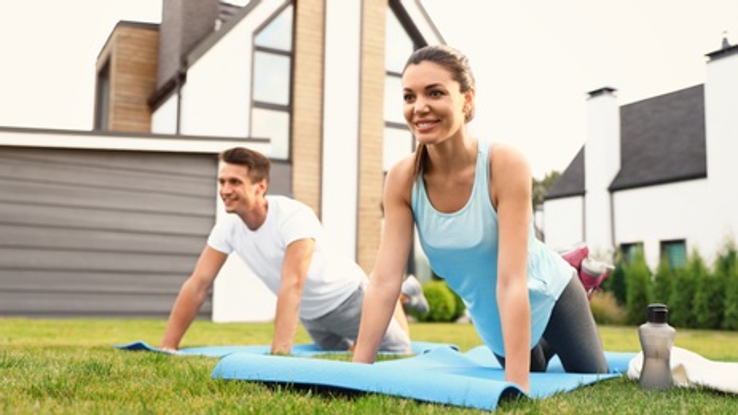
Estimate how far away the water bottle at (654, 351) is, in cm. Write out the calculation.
Edge pixels: (656, 303), (656, 389)
Physical size ≈ 39.3 cm
Apparent size = 389 - 303 = 86 px
Focal length ≈ 770 px
Distance = focal length · physical size / apparent size = 770 · 39.3 / 86 = 351.9 cm
